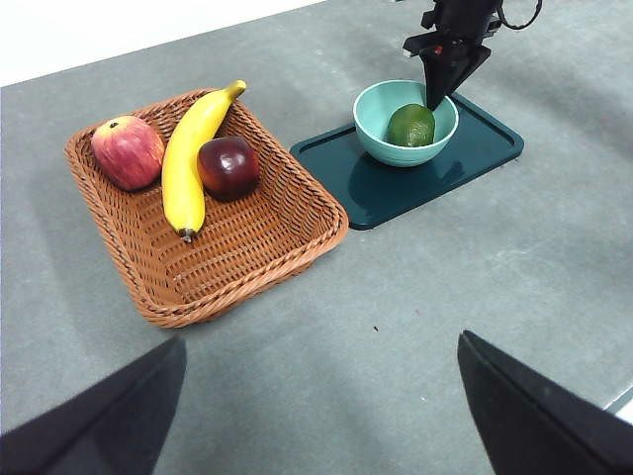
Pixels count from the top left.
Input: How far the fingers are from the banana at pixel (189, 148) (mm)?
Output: 415mm
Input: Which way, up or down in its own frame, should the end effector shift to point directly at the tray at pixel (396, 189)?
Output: Down
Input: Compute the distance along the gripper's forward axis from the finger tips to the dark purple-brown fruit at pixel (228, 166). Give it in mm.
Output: 351mm
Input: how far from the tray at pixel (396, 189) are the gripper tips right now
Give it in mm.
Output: 415mm
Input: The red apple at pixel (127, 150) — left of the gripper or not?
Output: Yes
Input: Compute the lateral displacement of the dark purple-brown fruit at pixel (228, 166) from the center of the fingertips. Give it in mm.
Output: 98mm to the left
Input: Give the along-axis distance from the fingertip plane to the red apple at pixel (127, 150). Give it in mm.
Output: 360mm
